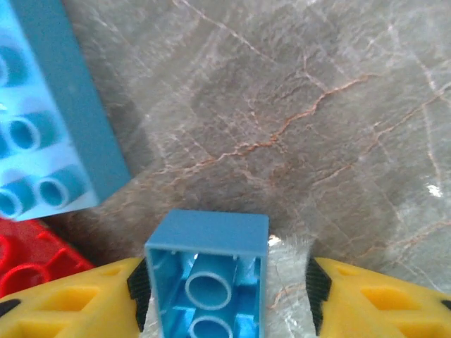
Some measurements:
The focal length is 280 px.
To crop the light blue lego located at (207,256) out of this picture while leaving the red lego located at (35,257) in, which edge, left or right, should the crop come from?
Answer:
right
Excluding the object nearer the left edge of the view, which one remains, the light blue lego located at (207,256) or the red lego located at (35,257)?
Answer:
the light blue lego
